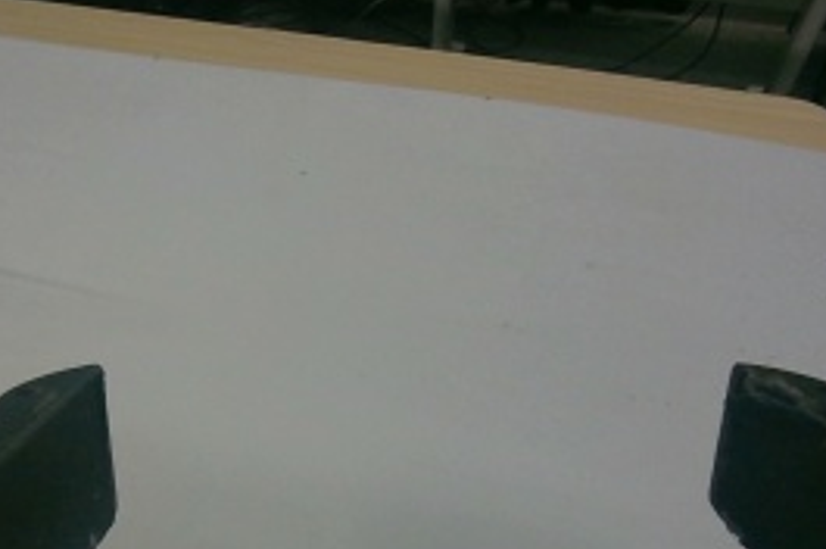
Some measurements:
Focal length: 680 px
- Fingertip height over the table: 4 in.
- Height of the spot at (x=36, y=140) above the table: 0 in.
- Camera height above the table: 7 in.
